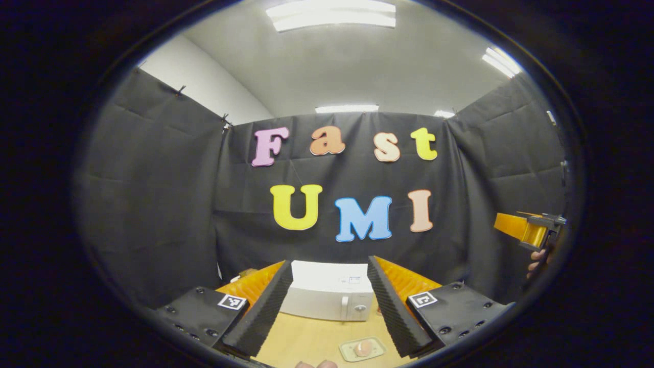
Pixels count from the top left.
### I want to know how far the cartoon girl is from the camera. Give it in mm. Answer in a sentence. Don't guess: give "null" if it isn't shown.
null

### Is the point at (x=437, y=166) nearer than 2000 mm to the camera or not? True or false?
true

